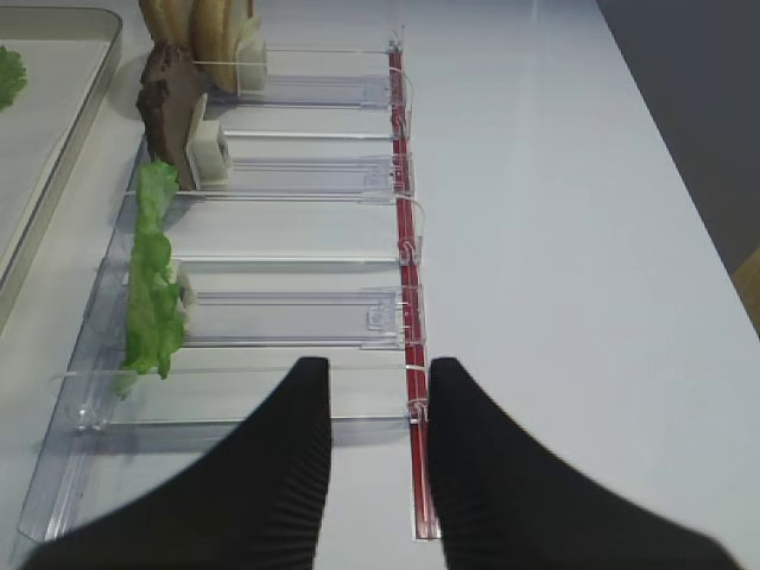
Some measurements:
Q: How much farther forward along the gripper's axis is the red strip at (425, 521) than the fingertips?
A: 4.2 in
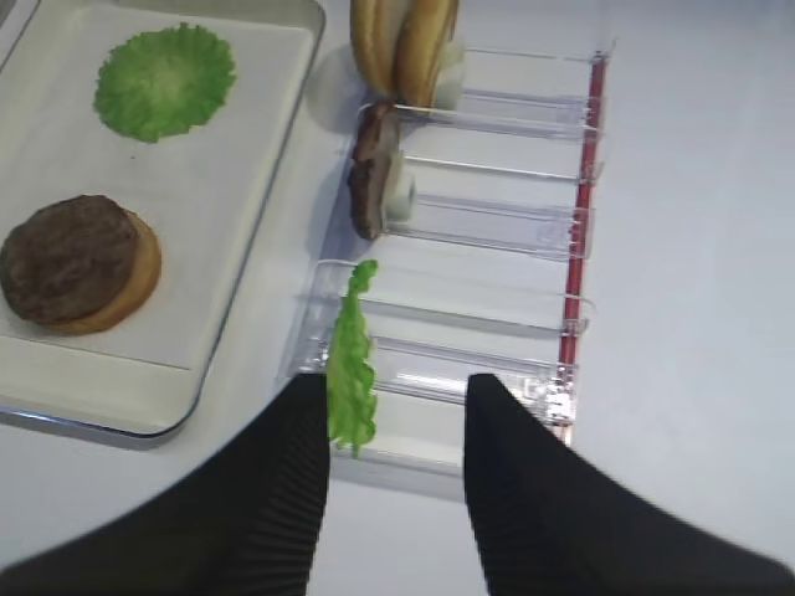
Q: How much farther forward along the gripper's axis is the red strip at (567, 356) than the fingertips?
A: 9.8 in
